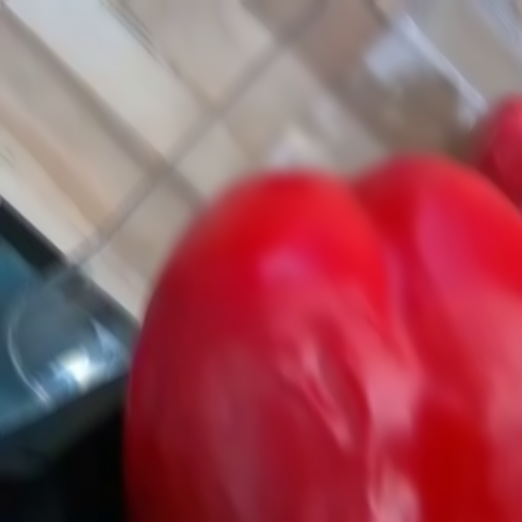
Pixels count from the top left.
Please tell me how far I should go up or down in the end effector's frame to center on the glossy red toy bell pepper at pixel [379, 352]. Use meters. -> up by 0.024
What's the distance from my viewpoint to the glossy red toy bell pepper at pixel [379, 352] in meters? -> 0.064
